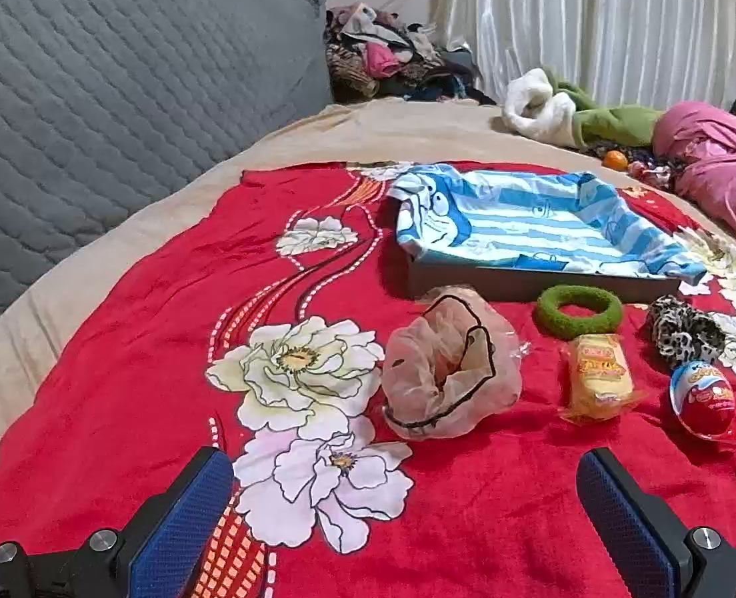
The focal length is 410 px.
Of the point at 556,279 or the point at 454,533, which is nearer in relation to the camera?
the point at 454,533

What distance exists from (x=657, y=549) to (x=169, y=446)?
0.812 ft

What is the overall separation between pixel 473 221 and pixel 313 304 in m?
0.272

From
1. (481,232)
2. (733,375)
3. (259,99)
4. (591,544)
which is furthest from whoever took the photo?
(259,99)

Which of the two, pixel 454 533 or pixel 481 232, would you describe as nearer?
pixel 454 533

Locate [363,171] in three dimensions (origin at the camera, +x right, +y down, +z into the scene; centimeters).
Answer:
(-1.2, -22.5, 70.3)

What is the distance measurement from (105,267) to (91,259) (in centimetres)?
5.7

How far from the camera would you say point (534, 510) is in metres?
0.183

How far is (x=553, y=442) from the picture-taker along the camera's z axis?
0.224 m

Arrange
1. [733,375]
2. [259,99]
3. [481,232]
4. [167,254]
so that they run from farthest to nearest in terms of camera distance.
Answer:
[259,99] → [481,232] → [167,254] → [733,375]

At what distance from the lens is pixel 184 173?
78.4 centimetres

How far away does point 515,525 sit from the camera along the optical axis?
178 mm

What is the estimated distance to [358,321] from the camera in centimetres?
33.8

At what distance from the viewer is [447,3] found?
2150mm

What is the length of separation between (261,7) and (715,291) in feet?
4.612

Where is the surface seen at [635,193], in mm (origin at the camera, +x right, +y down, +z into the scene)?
(494, -211, 640)

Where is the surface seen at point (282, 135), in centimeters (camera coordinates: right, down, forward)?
(-24.5, -45.9, 107.4)

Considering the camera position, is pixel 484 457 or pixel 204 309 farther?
pixel 204 309

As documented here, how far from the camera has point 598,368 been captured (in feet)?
0.784

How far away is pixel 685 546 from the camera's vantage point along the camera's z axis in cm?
5.2

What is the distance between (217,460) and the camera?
0.345ft

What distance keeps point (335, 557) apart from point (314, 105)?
5.269 feet

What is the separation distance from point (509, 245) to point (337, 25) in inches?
76.53
